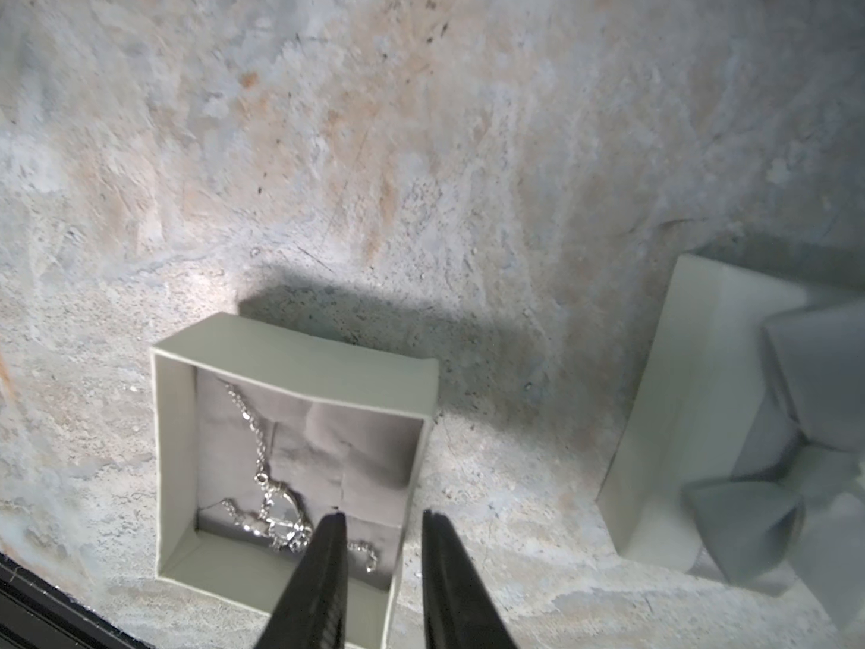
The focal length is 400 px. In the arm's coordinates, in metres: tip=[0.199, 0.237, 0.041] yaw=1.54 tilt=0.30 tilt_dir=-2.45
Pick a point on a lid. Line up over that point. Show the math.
Lid: pixel (720, 426)
Spot straight below the gripper: (398, 458)
Gap right in the image ≈ 0.074 m
Gap up in the image ≈ 0.026 m
Image right, in the arm's axes = (cos(yaw), sin(yaw)) = (cos(1.54), sin(1.54)) = (0.031, 1.000)
Image up, in the arm's axes = (-sin(yaw), cos(yaw)) = (-1.000, 0.031)
Move = gap right * image right + gap up * image up = 0.074 * (0.031, 1.000) + 0.026 * (-1.000, 0.031) = (-0.024, 0.075) m
Target = tip + move = (0.199, 0.237) + (-0.024, 0.075) = (0.175, 0.312) m
Length of the move = sqrt((-0.024)^2 + 0.075^2) = 0.079 m
Lined up before moving (within 0.02 m)? 0.079 >= 0.02, so no
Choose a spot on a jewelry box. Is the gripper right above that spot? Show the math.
Jewelry box: pixel (290, 346)
Spot straight below the gripper: (398, 458)
Gap right in the image ≈ -0.033 m
Gap up in the image ≈ 0.032 m
Image right, in the arm's axes = (cos(yaw), sin(yaw)) = (cos(1.54), sin(1.54)) = (0.031, 1.000)
Image up, in the arm's axes = (-sin(yaw), cos(yaw)) = (-1.000, 0.031)
Move = gap right * image right + gap up * image up = -0.033 * (0.031, 1.000) + 0.032 * (-1.000, 0.031) = (-0.033, -0.032) m
Target = tip + move = (0.199, 0.237) + (-0.033, -0.032) = (0.166, 0.205) m
Length of the move = sqrt((-0.033)^2 + (-0.032)^2) = 0.046 m
Lined up (within 0.02 m)? 0.046 >= 0.02, so no
